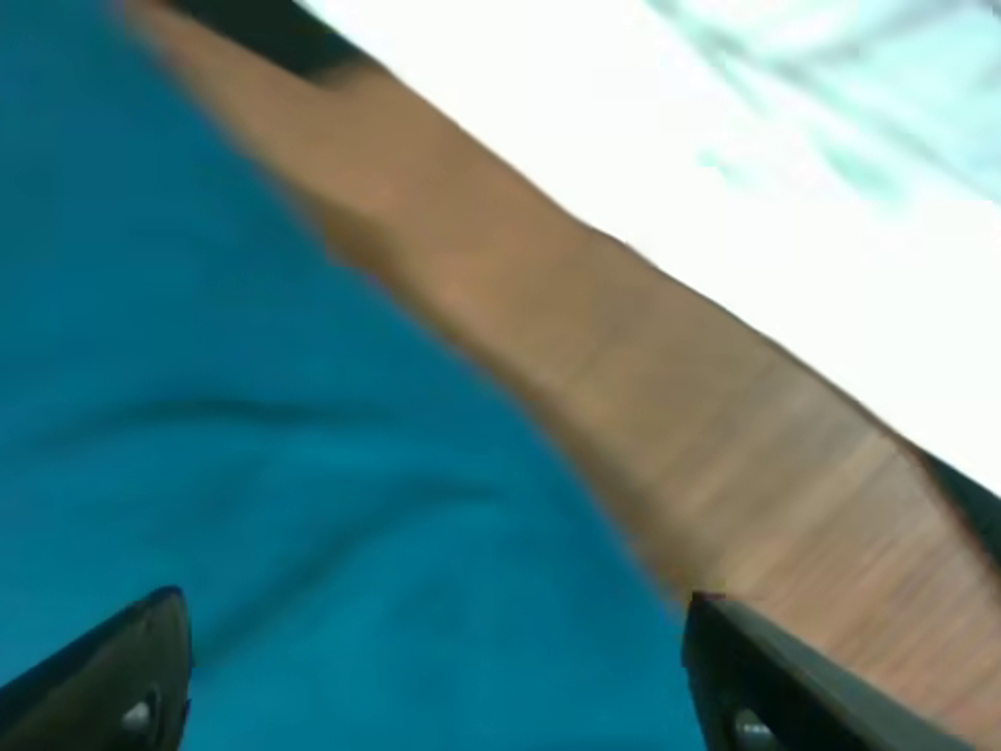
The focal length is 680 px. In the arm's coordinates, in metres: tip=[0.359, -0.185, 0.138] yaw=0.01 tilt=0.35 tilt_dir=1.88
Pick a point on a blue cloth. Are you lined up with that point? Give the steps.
Blue cloth: pixel (121, 405)
Where the gripper would land: (498, 432)
Error right in the image ≈ -0.147 m
Error up in the image ≈ 0.005 m
Image right, in the arm's axes = (cos(yaw), sin(yaw)) = (cos(0.01), sin(0.01)) = (1.000, 0.010)
Image up, in the arm's axes = (-sin(yaw), cos(yaw)) = (-0.010, 1.000)
Move = error right × image right + error up × image up = -0.147 × (1.000, 0.010) + 0.005 × (-0.010, 1.000) = (-0.147, 0.004) m
Goal = tip + move = (0.359, -0.185) + (-0.147, 0.004) = (0.212, -0.181) m
Length of the move = √((-0.147)² + 0.004²) = 0.147 m
Lined up (within 0.02 m)? 0.147 ≥ 0.02, so no
